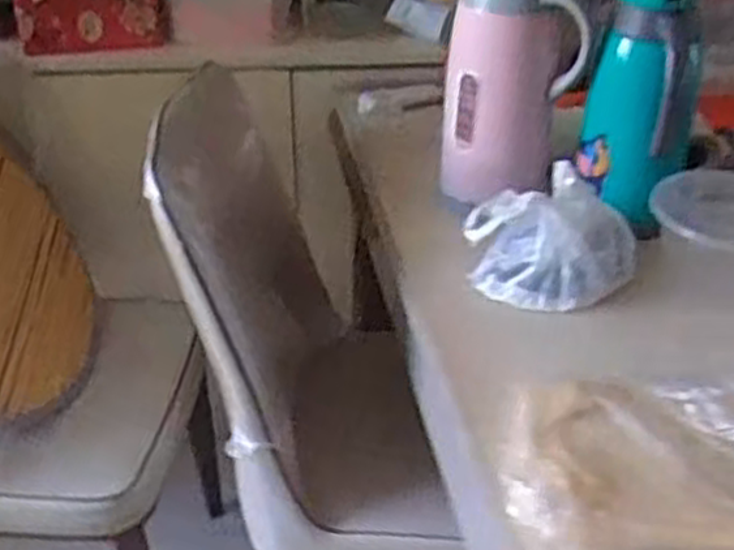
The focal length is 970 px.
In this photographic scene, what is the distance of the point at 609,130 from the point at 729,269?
22.3cm

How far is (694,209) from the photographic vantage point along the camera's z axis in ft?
3.56

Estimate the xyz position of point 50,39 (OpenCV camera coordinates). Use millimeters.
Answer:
(-493, -364, 1581)

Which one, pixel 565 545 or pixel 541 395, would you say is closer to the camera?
pixel 565 545

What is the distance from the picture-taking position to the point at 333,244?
141.5cm

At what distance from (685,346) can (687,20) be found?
0.36m

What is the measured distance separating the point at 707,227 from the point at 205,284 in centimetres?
54.4

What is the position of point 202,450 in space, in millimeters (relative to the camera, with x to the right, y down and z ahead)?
(-284, 305, 1668)

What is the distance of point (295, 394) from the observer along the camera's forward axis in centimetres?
161.3

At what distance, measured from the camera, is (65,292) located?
1480 millimetres

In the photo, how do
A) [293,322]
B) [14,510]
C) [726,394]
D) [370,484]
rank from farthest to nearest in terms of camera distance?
[370,484] > [293,322] > [14,510] > [726,394]

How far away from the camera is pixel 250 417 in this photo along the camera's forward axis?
43.04 inches

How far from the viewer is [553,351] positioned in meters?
1.01

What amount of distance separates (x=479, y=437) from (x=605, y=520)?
22.4cm

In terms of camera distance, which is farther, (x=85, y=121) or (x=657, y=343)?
(x=85, y=121)

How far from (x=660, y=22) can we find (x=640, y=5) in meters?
0.03

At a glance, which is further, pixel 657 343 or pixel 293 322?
pixel 293 322

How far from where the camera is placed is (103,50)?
1.56 metres

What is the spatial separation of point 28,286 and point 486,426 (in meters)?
0.78

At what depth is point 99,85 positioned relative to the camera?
60.92 inches

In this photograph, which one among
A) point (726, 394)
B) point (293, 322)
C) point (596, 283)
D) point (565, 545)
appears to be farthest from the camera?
point (293, 322)

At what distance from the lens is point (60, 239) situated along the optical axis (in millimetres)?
1497

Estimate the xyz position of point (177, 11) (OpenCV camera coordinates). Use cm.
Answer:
(-28.9, -40.3, 155.0)
